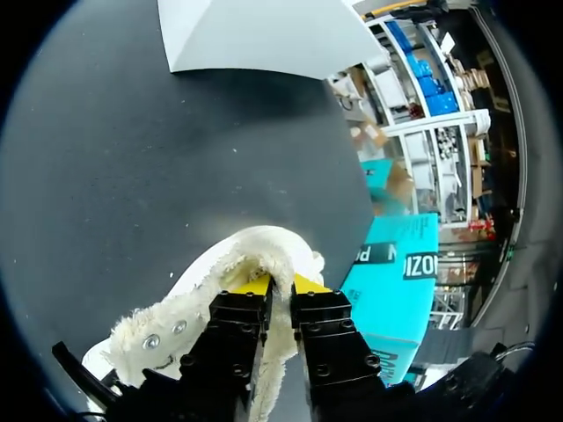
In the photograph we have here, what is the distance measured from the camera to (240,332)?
6.5cm

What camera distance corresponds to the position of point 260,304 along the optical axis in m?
0.081

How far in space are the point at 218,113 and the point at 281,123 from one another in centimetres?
8.4

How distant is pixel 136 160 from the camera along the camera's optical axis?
10.5 centimetres

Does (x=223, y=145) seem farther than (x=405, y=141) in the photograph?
No

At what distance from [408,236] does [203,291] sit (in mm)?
349

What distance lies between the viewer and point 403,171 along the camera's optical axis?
1380mm

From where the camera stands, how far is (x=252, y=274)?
123 mm

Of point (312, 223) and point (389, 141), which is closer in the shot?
point (312, 223)

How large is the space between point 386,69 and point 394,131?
2.204 ft

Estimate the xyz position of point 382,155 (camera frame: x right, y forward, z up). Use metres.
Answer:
(1.027, 1.657, 0.547)

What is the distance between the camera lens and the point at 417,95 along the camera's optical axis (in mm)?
1265

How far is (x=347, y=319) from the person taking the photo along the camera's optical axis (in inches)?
2.84

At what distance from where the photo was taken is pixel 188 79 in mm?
131

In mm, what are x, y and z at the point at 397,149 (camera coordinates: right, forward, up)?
(1250, 1668, 646)

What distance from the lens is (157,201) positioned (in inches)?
4.62

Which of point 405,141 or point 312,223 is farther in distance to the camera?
point 405,141

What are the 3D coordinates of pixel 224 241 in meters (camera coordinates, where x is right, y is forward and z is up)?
(-0.048, 0.150, -0.028)

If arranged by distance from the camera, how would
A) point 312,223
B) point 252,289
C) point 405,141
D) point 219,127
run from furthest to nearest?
point 405,141 > point 312,223 > point 219,127 > point 252,289

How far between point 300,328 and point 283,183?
0.161m

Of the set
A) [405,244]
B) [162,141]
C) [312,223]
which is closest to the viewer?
[162,141]

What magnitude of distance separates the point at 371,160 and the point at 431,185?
2.683 feet

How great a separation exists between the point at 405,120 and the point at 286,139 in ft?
6.489
